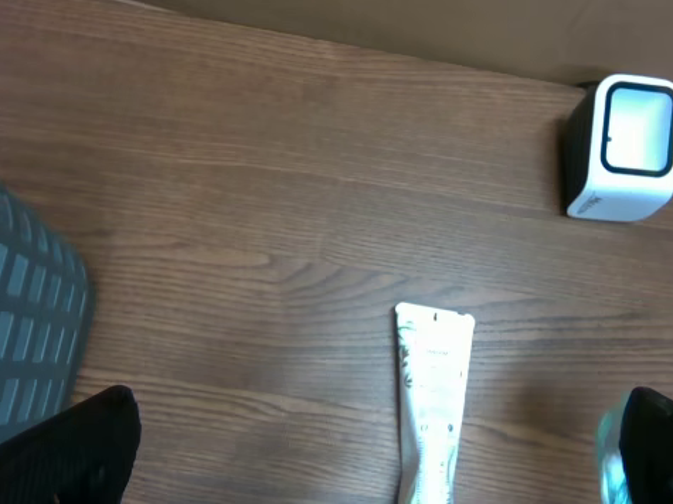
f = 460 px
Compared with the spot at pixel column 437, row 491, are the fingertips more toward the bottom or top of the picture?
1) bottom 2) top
2
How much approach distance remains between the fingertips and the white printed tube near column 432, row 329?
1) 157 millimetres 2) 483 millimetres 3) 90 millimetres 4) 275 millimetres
4
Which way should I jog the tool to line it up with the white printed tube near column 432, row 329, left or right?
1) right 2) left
1
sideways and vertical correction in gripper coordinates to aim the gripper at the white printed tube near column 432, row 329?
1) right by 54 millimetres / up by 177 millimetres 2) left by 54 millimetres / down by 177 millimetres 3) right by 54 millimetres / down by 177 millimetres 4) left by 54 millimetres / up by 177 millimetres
3
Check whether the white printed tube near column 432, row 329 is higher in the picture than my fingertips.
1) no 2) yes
2
